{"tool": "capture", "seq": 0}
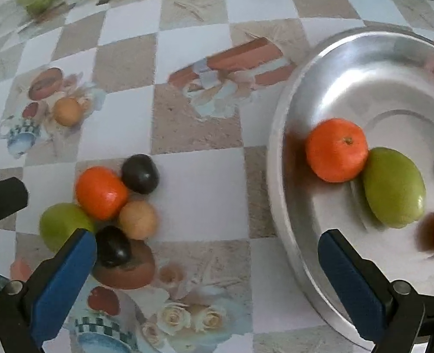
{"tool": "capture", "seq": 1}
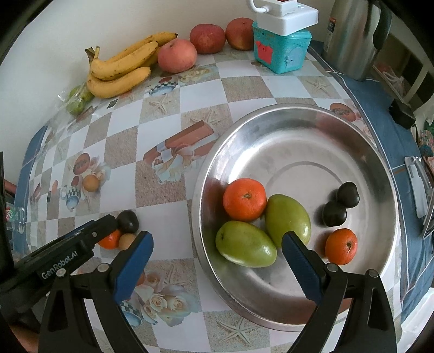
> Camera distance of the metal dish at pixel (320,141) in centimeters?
Roughly 16.6 cm.
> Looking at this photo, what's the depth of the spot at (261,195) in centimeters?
The depth is 13.5 cm.
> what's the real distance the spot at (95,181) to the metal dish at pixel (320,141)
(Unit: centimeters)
About 29.5 cm apart.
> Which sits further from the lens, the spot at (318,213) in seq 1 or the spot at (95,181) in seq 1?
The spot at (95,181) in seq 1.
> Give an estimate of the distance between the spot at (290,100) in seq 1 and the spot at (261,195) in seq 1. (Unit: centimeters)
Roughly 15.7 cm in a straight line.
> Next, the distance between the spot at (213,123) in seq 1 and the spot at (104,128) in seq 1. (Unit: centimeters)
About 19.2 cm, straight-line.
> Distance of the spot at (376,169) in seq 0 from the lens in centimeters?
It's 13.4 cm away.
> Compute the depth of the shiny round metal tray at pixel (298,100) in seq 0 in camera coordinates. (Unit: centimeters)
About 15.3 cm.
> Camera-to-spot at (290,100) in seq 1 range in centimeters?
19.4 cm from the camera.
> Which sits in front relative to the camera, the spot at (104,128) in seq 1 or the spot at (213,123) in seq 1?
The spot at (213,123) in seq 1, by the look of it.
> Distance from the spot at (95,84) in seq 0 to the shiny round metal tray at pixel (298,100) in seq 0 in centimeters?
That's roughly 17.2 cm.
